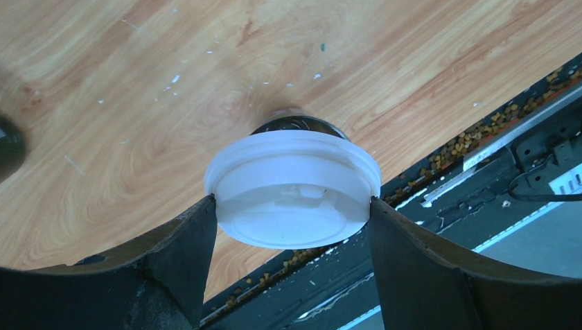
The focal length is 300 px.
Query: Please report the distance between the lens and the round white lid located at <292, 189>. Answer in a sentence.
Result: The round white lid located at <292, 189> lies at roughly 12.0 cm from the camera.
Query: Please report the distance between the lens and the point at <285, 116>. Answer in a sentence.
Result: The point at <285, 116> lies at roughly 27.9 cm from the camera.
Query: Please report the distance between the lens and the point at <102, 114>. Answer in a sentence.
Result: The point at <102, 114> lies at roughly 27.3 cm from the camera.
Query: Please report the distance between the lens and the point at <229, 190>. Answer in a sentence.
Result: The point at <229, 190> lies at roughly 12.7 cm from the camera.
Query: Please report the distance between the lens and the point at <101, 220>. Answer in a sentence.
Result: The point at <101, 220> lies at roughly 31.3 cm from the camera.
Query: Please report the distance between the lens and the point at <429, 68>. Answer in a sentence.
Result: The point at <429, 68> lies at roughly 28.0 cm from the camera.
